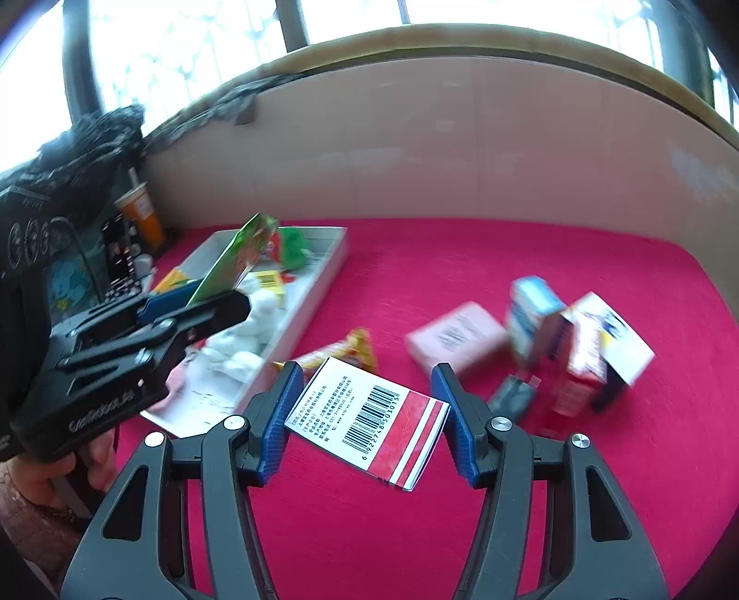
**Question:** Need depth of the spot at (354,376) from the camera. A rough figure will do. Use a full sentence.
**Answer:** From the lens, the spot at (354,376) is about 4 inches away.

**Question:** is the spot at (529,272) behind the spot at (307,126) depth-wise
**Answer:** no

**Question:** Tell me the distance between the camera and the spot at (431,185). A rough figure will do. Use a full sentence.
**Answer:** From the viewpoint of this photo, the spot at (431,185) is 16 inches away.

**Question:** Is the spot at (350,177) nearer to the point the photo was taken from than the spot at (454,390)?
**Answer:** no

